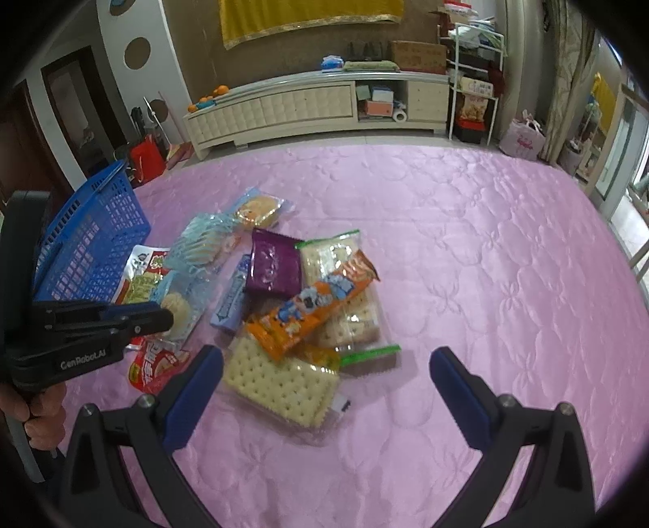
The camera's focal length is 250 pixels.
Operator: Which has the lower depth value, point (478, 302) or point (520, 148)?
a: point (520, 148) b: point (478, 302)
Robot: b
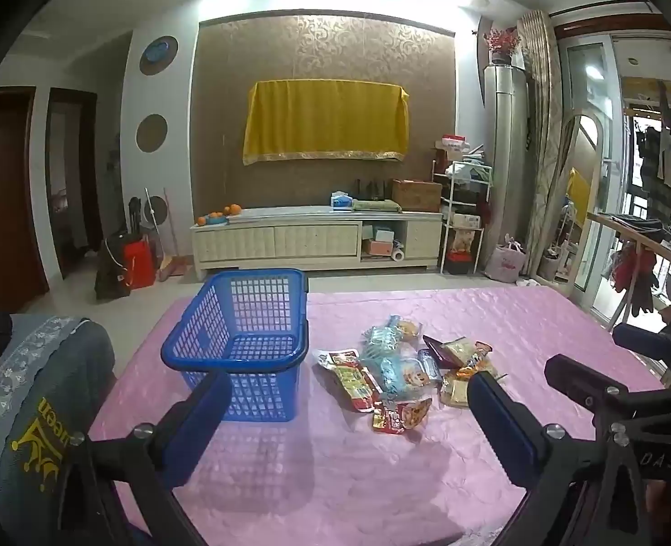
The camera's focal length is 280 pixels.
Operator: Which has the lower depth value, point (276, 349) or point (583, 284)?
a: point (276, 349) b: point (583, 284)
Robot: a
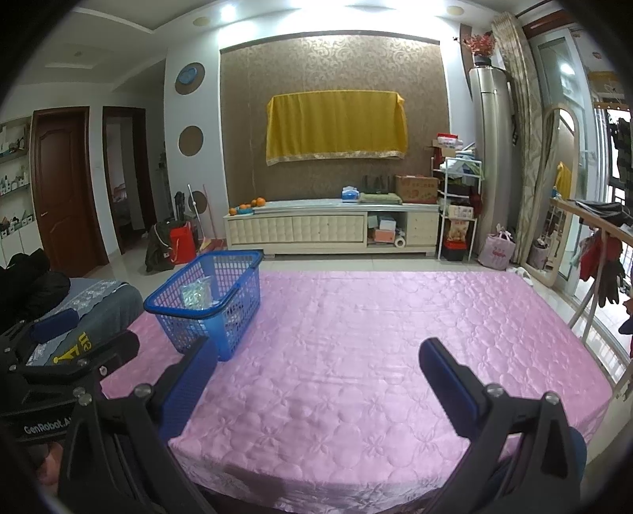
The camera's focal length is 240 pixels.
Operator: Which has the lower depth value, point (235, 346) or point (258, 111)?
a: point (258, 111) b: point (235, 346)
Robot: b
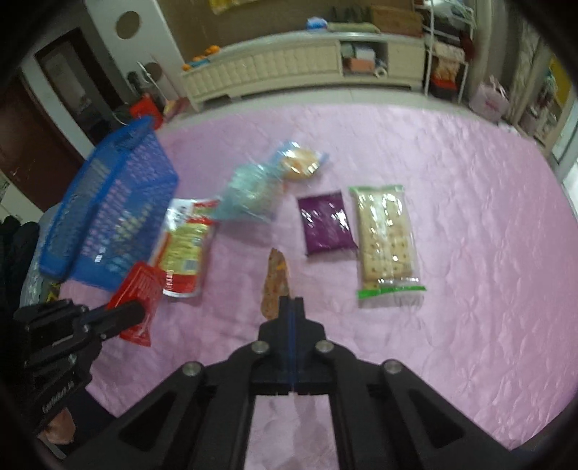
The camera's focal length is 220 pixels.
Operator: Which has the lower depth value, point (154, 220) or point (250, 110)?
a: point (154, 220) b: point (250, 110)
Robot: a
